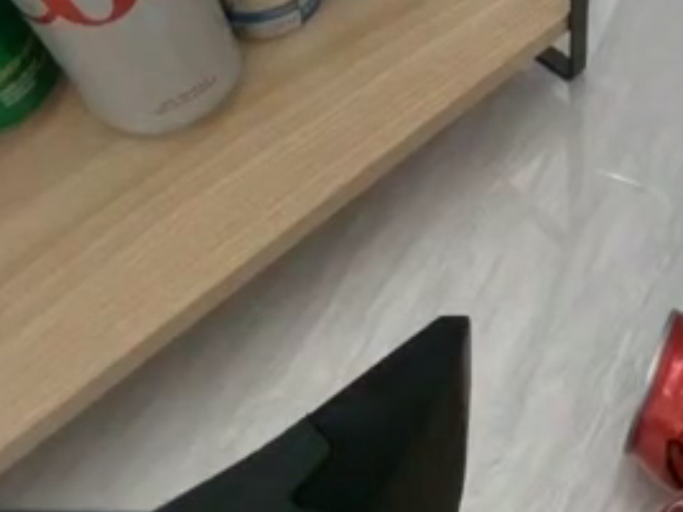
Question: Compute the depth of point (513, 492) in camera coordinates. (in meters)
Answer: 0.300 m

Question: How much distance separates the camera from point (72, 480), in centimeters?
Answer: 34.2 cm

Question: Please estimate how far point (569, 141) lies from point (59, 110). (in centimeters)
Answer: 22.2 cm

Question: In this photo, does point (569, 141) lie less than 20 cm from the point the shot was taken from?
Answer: no

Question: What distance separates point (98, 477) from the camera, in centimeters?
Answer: 34.0 cm

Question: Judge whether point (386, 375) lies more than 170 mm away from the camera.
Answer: no

